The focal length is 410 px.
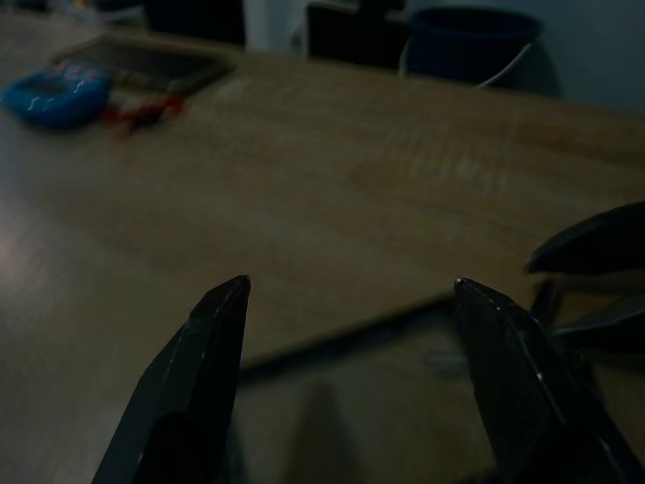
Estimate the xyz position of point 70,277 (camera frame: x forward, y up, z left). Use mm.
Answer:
(180, -15, 112)

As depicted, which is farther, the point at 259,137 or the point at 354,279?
the point at 259,137

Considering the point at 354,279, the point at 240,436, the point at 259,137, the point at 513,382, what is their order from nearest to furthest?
the point at 513,382
the point at 240,436
the point at 354,279
the point at 259,137

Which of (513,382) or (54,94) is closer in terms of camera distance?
(513,382)

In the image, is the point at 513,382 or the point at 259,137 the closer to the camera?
the point at 513,382

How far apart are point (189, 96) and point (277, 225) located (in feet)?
0.58

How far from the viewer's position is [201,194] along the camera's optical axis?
0.22 meters

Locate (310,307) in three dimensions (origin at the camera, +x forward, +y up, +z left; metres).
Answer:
(0.164, -0.025, 0.004)

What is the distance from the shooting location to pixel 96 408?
136 mm

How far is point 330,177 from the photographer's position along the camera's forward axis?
230mm

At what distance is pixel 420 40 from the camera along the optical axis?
0.88 meters

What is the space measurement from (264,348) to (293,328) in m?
0.01

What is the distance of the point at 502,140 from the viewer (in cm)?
25.4

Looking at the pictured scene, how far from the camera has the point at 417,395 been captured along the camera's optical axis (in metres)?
0.14

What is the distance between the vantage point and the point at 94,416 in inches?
5.26

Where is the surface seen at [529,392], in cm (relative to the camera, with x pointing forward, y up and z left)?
(7.0, -2.6, -3.6)

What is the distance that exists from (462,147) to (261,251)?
14.4 cm

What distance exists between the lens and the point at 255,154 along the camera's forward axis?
0.25m

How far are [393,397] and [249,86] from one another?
276 mm

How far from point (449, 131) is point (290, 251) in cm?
14.7

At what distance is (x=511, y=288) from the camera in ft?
0.55

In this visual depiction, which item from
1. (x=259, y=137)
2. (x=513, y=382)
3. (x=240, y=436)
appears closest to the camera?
(x=513, y=382)

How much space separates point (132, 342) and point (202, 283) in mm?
36
